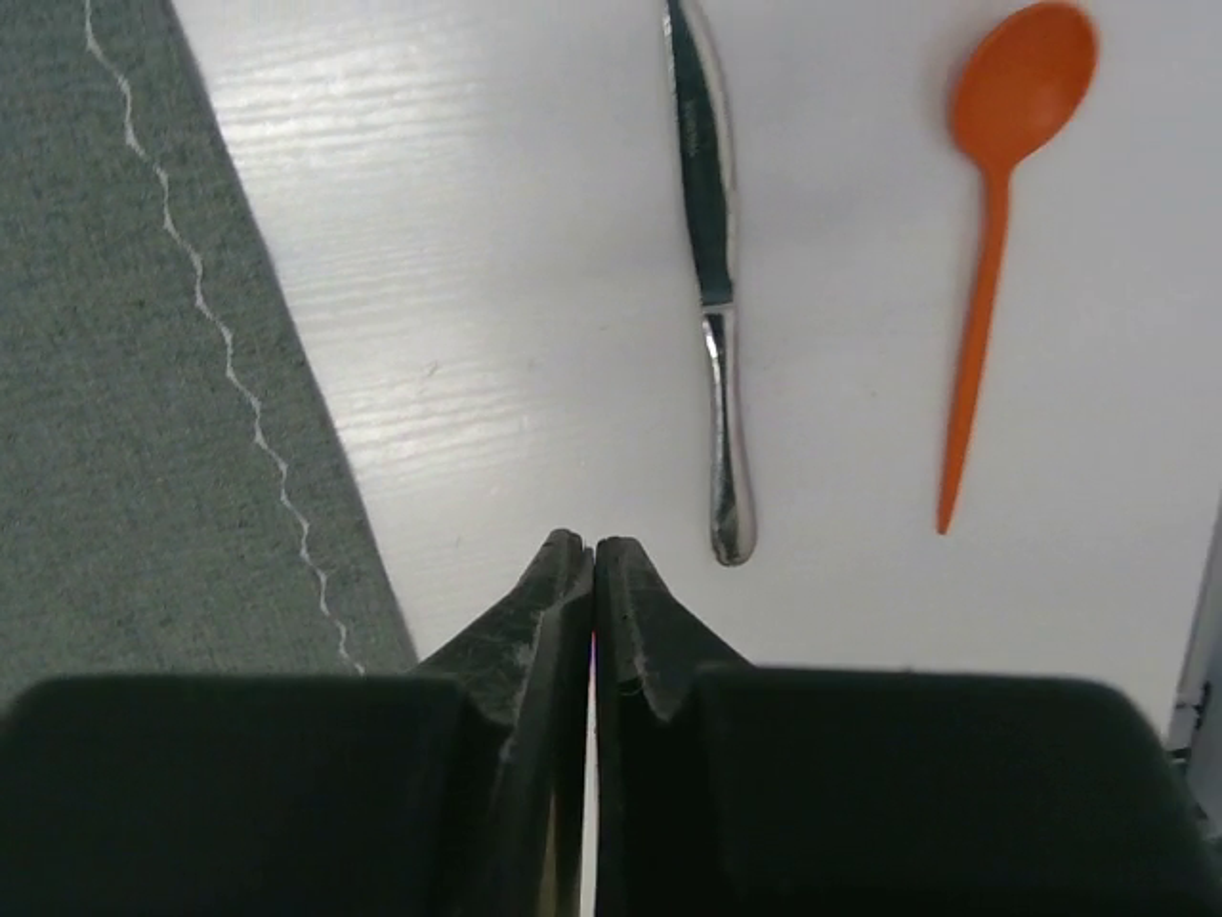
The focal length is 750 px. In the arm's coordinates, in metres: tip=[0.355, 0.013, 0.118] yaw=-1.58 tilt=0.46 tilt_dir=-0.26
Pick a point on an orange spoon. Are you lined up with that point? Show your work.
Orange spoon: pixel (1024, 81)
Going straight down, the gripper lands at: (558, 377)
Error right in the picture ≈ 0.136 m
Error up in the picture ≈ 0.089 m
Picture right, in the arm's axes = (cos(yaw), sin(yaw)) = (cos(-1.58), sin(-1.58)) = (-0.009, -1.000)
Picture up, in the arm's axes = (-sin(yaw), cos(yaw)) = (1.000, -0.009)
Move = error right × picture right + error up × picture up = 0.136 × (-0.009, -1.000) + 0.089 × (1.000, -0.009) = (0.088, -0.137) m
New position = tip + move = (0.355, 0.013) + (0.088, -0.137) = (0.443, -0.124) m
Distance to move = √(0.088² + (-0.137)²) = 0.163 m
Lined up (within 0.02 m)? 0.163 ≥ 0.02, so no
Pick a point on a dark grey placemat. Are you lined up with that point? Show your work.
Dark grey placemat: pixel (184, 530)
Going straight down, the gripper lands at: (558, 377)
Error right in the picture ≈ -0.127 m
Error up in the picture ≈ -0.048 m
Picture right, in the arm's axes = (cos(yaw), sin(yaw)) = (cos(-1.58), sin(-1.58)) = (-0.009, -1.000)
Picture up, in the arm's axes = (-sin(yaw), cos(yaw)) = (1.000, -0.009)
Move = error right × picture right + error up × picture up = -0.127 × (-0.009, -1.000) + (-0.048) × (1.000, -0.009) = (-0.047, 0.127) m
New position = tip + move = (0.355, 0.013) + (-0.047, 0.127) = (0.308, 0.140) m
Distance to move = √((-0.047)² + 0.127²) = 0.135 m
Lined up (within 0.02 m)? 0.135 ≥ 0.02, so no
